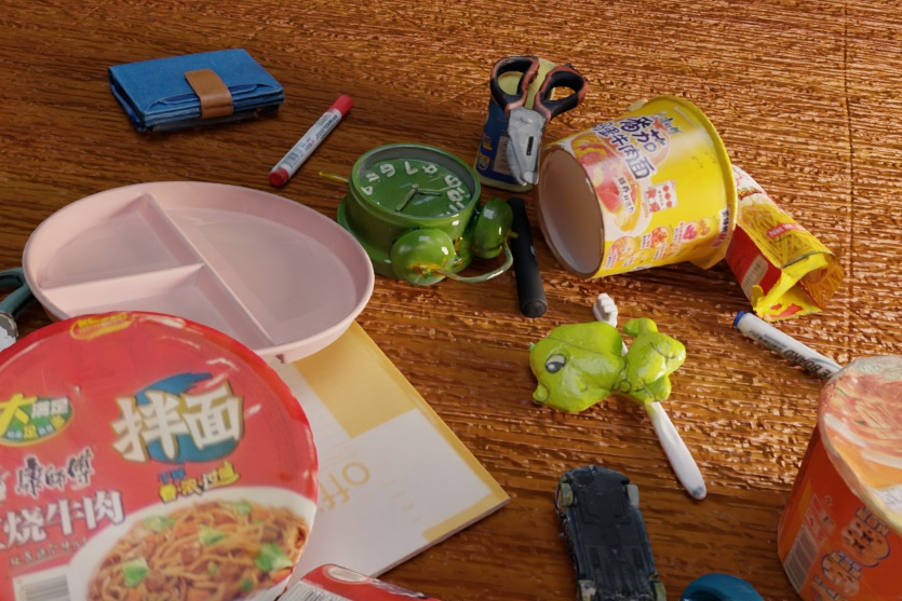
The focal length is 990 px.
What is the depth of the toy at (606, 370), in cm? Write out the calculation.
Opposite edges: (530, 369), (685, 353)
Physical size parallel to the image plane ≈ 10.6 cm
Size in pixels = √((685 - 530)² + (369 - 353)²) = 156 px
Distance = focal length · physical size / size in pixels = 990 · 10.6 / 156 = 67.3 cm
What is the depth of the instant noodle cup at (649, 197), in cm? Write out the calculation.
Opposite edges: (537, 186), (736, 186)
Physical size parallel to the image plane ≈ 15.5 cm
Size in pixels = 736 - 537 = 199 px
Distance = focal length · physical size / size in pixels = 990 · 15.5 / 199 = 77.1 cm
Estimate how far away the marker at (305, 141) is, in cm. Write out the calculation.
Opposite edges: (349, 96), (271, 185)
Physical size parallel to the image plane ≈ 10.4 cm
Size in pixels = √((349 - 271)² + (185 - 96)²) = 118 px
Distance = focal length · physical size / size in pixels = 990 · 10.4 / 118 = 87.3 cm
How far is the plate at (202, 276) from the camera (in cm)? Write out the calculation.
Opposite edges: (34, 230), (371, 296)
Physical size parallel to the image plane ≈ 23.3 cm
Size in pixels = √((371 - 34)² + (296 - 230)²) = 343 px
Distance = focal length · physical size / size in pixels = 990 · 23.3 / 343 = 67.3 cm
